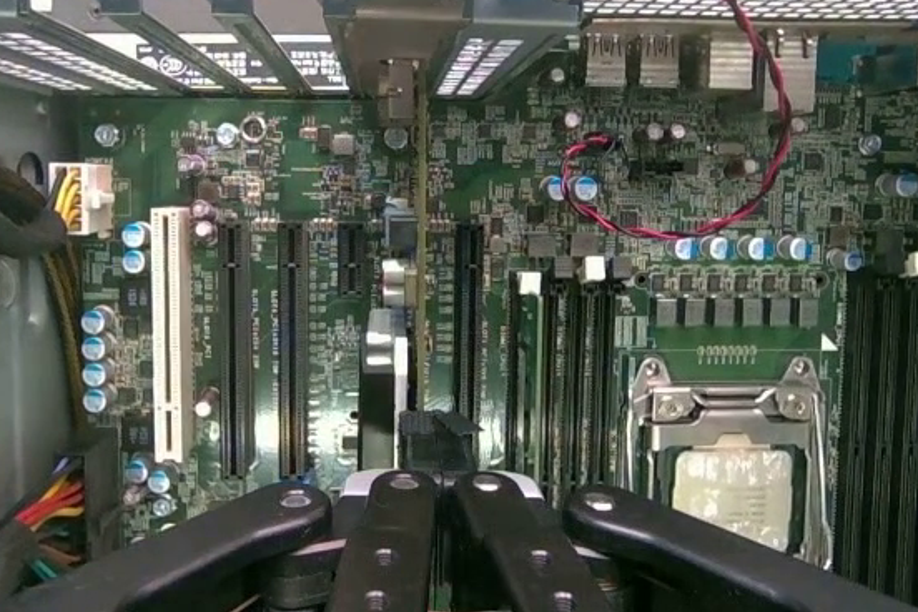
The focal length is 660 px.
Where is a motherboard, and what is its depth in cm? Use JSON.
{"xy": [664, 368], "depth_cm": 23.5}
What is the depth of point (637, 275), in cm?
23.3
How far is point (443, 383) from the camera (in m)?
0.232
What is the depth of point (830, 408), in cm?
23.9
